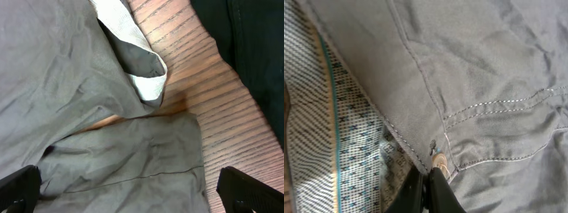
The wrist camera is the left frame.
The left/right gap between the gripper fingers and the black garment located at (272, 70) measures 112 millimeters right.
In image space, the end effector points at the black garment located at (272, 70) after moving up.
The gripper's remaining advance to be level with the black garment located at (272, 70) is 75 millimeters.
